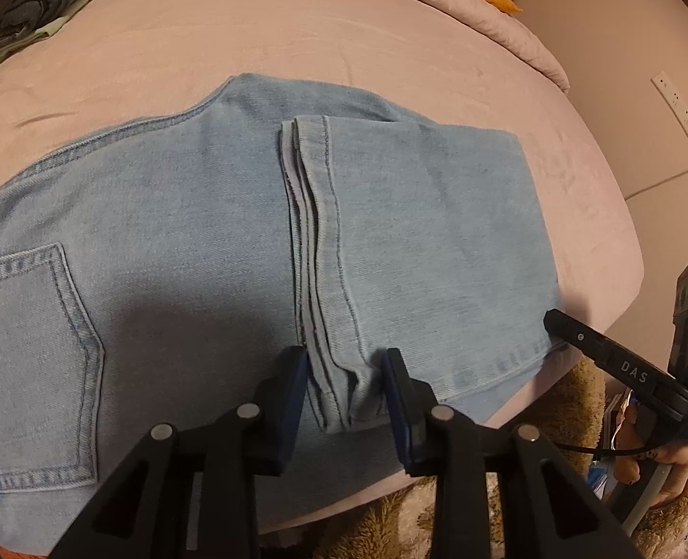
How far from the camera would you say the surface at (339, 440) is? A rough figure will do.
Answer:
About 5 inches
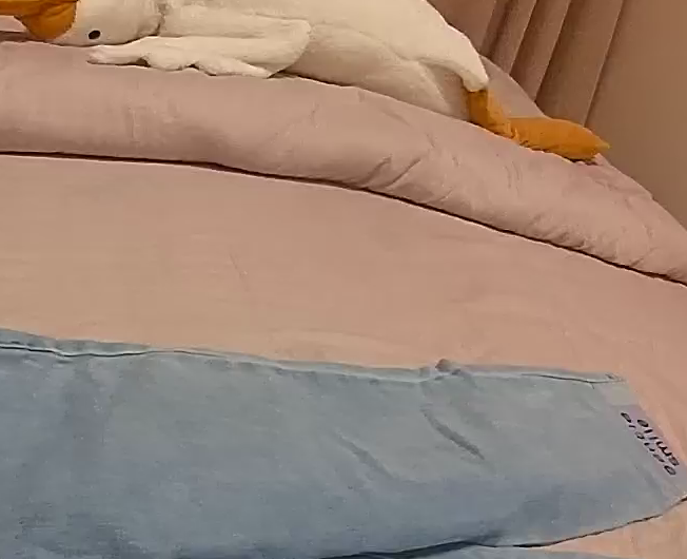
How far from the camera would you say the surface at (499, 53) is? A rough figure will do.
Answer:
About 69 inches
